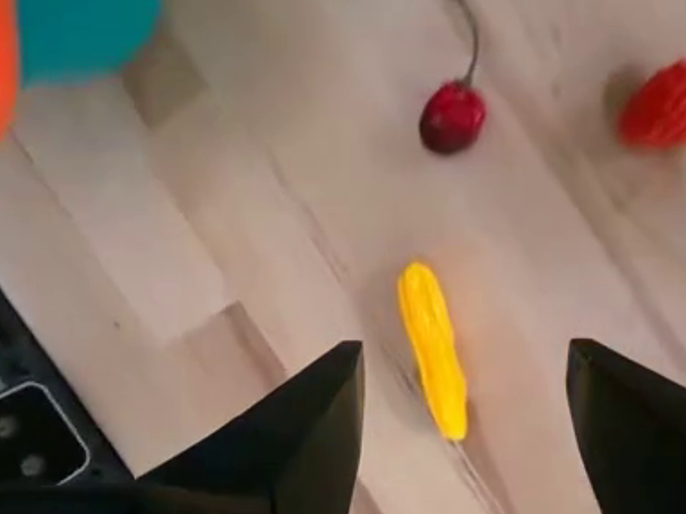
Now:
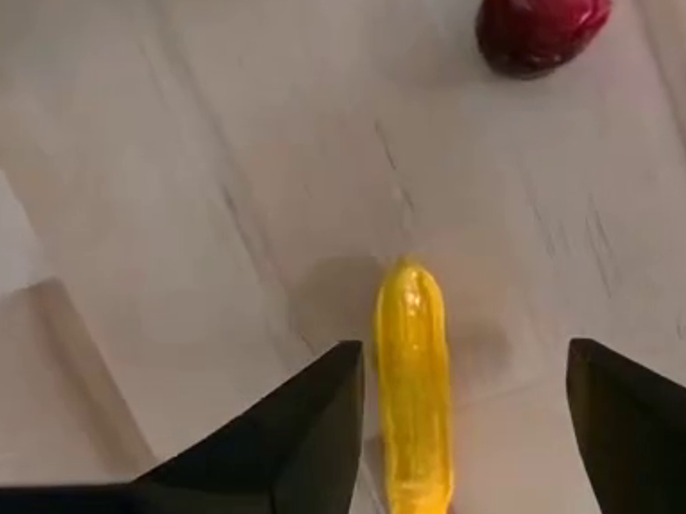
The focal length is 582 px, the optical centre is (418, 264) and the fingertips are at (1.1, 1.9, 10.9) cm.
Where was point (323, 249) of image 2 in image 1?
[370, 265]
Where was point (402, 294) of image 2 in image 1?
[410, 286]
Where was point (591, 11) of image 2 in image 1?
[478, 116]
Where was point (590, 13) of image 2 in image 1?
[478, 117]
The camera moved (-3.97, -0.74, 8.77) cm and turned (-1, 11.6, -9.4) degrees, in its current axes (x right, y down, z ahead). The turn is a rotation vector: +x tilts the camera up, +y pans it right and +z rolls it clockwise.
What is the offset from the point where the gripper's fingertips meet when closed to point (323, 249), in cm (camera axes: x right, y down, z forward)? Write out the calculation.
Same point in image 1: (370, 265)
Lens distortion: small
Corrected for the turn = (370, 265) rotated by (1, -11.6, 9.4) degrees = (250, 237)
Parallax in x = 250 - 323 = -73 px
Pixels from centre = 250 - 418 = -168 px
Depth = (focal length × move right - pixels from centre × move ahead) / parallax = (582 × (-3.97) - (-168) × 8.77) / (-73) = (-2310.54 - (-1473.36)) / (-73) = -837.18 / (-73) = 11.5 cm
Right of the camera = (x - centre x) × depth / focal length = (323 - 418) × 11.5 / 582 = -1.9 cm
Down from the camera = (y - centre y) × depth / focal length = (249 - 264) × 11.5 / 582 = -0.3 cm
From the fingertips = (right, down, depth) - fingertips = (-1.9, -0.3, 11.5) - (1.1, 1.9, 10.9) = (-3.0, -2.2, 0.6) cm
Between the fingers? maybe
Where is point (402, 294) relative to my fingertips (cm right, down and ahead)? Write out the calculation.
Same point in image 1: (410, 286)
Lens distortion: small
Corrected for the turn = (410, 286) rotated by (1, -11.6, 9.4) degrees = (288, 265)
Parallax in x = 288 - 402 = -114 px
Pixels from centre = 288 - 418 = -130 px
Depth = (focal length × move right - pixels from centre × move ahead) / parallax = (582 × (-3.97) - (-130) × 8.77) / (-114) = (-2310.54 - (-1140.1)) / (-114) = -1170.44 / (-114) = 10.3 cm
Right of the camera = (x - centre x) × depth / focal length = (402 - 418) × 10.3 / 582 = -0.3 cm
Down from the camera = (y - centre y) × depth / focal length = (294 - 264) × 10.3 / 582 = 0.5 cm
From the fingertips = (right, down, depth) - fingertips = (-0.3, 0.5, 10.3) - (1.1, 1.9, 10.9) = (-1.4, -1.4, -0.6) cm
Between the fingers? maybe
